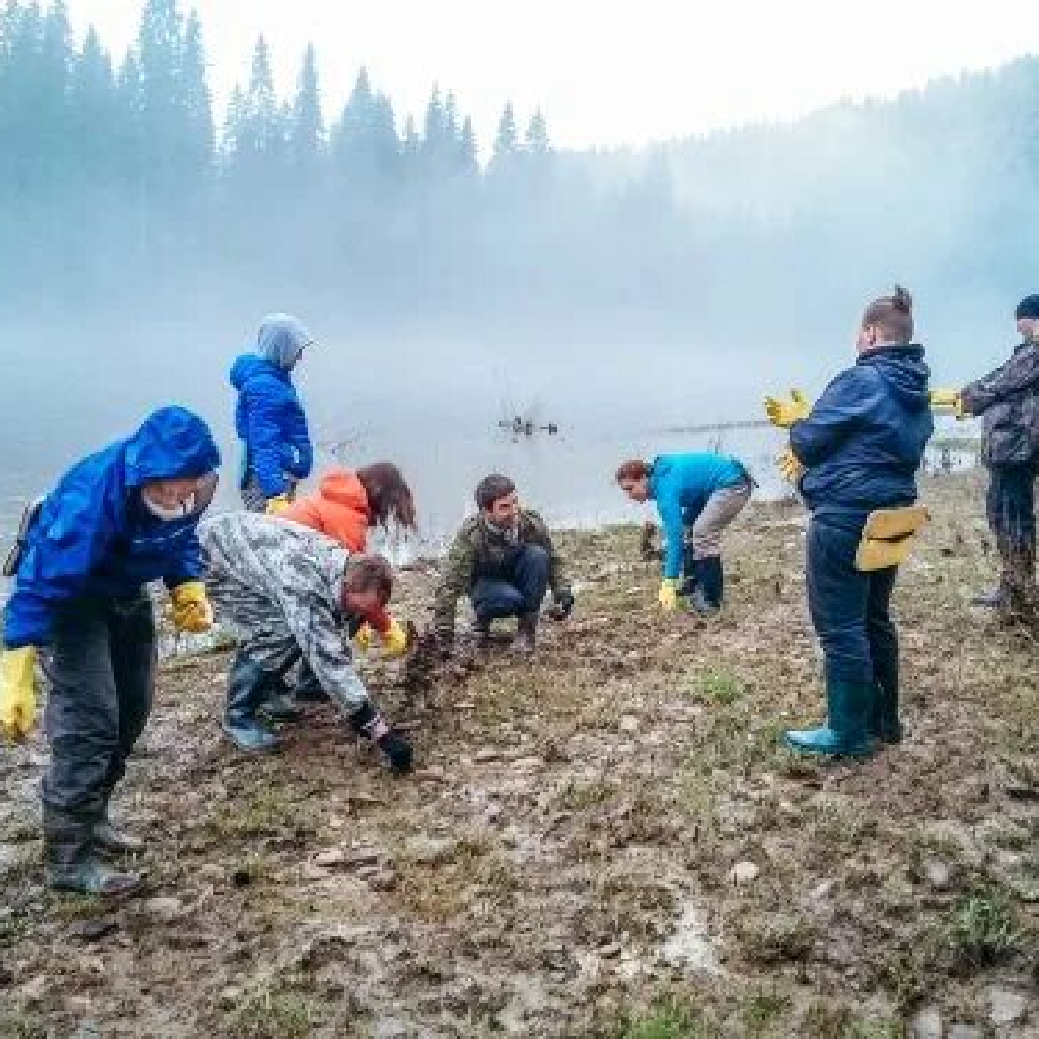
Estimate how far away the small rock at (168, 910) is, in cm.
392.6
